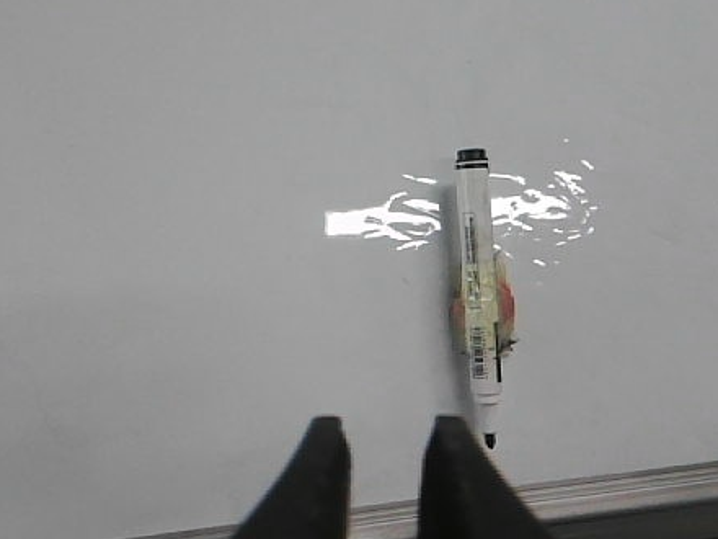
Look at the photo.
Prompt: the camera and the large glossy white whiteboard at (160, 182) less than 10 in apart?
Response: No.

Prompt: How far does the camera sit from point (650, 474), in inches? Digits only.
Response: 15.4

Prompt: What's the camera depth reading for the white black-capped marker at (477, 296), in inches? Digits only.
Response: 14.1

